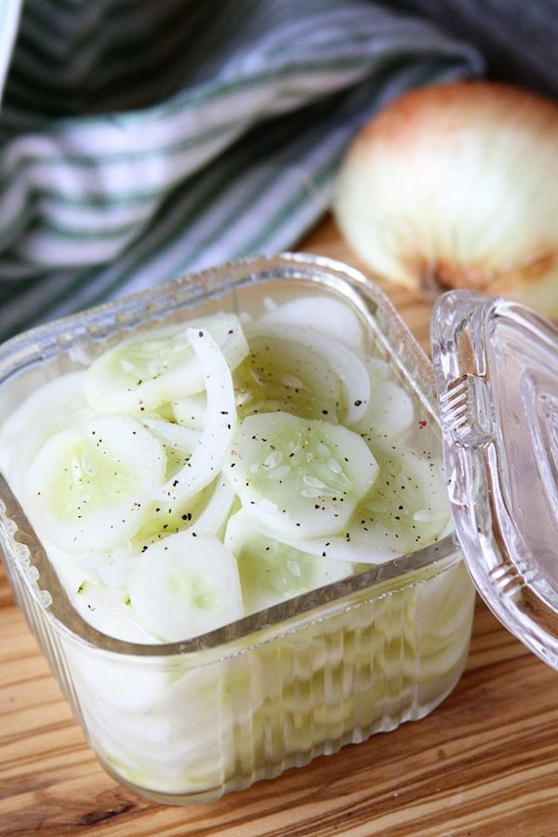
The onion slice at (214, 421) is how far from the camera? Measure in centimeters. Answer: Around 51.6 cm
